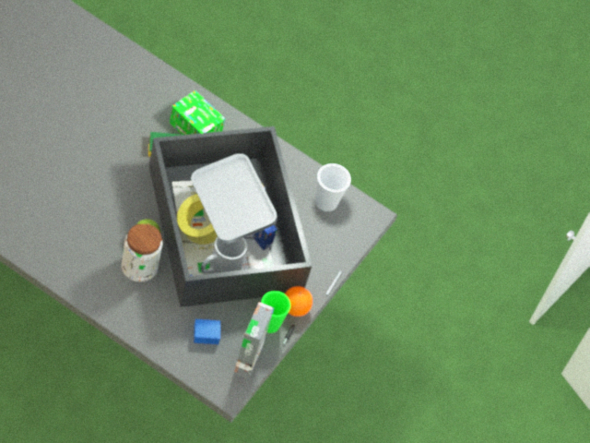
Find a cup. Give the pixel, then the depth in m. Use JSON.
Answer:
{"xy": [331, 186], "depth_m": 4.277}

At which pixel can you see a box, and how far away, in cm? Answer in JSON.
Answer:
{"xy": [253, 341], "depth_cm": 383.9}

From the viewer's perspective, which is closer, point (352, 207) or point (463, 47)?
point (352, 207)

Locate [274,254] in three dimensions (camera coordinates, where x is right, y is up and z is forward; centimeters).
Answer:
(-5.0, -7.9, 417.5)

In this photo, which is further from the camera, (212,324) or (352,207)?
(352,207)

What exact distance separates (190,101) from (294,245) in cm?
46.7

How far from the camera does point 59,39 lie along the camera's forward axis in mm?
4424

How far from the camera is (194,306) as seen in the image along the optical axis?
13.336 feet

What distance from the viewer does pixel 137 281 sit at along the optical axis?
406.8 centimetres

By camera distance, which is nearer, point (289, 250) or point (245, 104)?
point (289, 250)

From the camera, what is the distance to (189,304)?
4055 mm

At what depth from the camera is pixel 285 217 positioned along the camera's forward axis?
4.182 meters

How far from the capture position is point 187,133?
4298 mm

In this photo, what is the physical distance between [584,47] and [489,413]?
137.4 centimetres

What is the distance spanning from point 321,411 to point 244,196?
0.807 meters

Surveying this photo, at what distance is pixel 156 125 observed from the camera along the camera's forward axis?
4328mm

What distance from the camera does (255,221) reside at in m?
4.057

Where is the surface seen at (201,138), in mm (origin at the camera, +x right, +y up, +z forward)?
(-225, 199, 4188)

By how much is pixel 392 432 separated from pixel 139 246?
3.428ft
